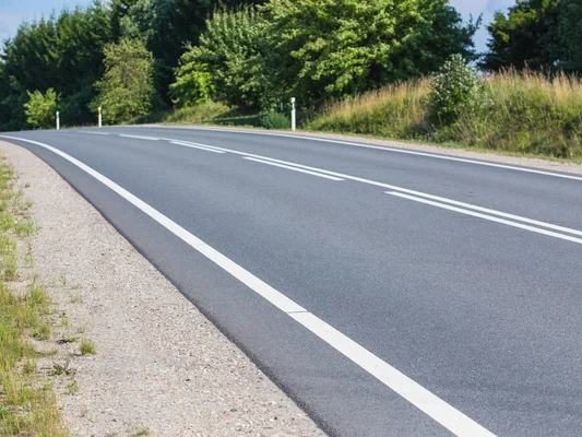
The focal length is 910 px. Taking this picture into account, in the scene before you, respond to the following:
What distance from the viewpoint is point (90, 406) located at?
15.8ft

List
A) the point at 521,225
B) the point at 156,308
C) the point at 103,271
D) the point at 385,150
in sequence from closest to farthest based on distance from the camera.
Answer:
the point at 156,308 → the point at 103,271 → the point at 521,225 → the point at 385,150

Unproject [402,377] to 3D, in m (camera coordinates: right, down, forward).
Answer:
(0.63, 0.90, 5.13)

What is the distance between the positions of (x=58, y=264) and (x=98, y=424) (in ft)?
14.7

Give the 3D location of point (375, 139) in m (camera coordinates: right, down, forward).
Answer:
(2.32, -2.19, 25.04)

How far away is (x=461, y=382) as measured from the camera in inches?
198

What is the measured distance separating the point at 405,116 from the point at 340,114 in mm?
4727

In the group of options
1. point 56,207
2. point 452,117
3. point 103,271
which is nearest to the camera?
point 103,271

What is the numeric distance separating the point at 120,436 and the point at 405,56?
104 feet

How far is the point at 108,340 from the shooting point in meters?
6.14

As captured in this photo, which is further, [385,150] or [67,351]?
[385,150]

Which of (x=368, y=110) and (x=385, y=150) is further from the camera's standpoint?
(x=368, y=110)

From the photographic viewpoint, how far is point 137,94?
71643mm

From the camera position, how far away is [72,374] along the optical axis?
213 inches

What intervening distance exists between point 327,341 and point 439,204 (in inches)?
239

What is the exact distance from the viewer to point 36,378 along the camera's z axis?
5.30 meters

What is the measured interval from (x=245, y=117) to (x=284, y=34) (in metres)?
12.4

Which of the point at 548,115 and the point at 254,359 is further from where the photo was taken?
the point at 548,115

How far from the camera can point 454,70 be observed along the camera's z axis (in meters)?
24.4

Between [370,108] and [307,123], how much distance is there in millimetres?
4680

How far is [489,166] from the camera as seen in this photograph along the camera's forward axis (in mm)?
16662

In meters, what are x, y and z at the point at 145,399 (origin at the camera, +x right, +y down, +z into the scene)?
(-0.79, 0.98, 4.93)

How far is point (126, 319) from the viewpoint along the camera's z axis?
6702 millimetres
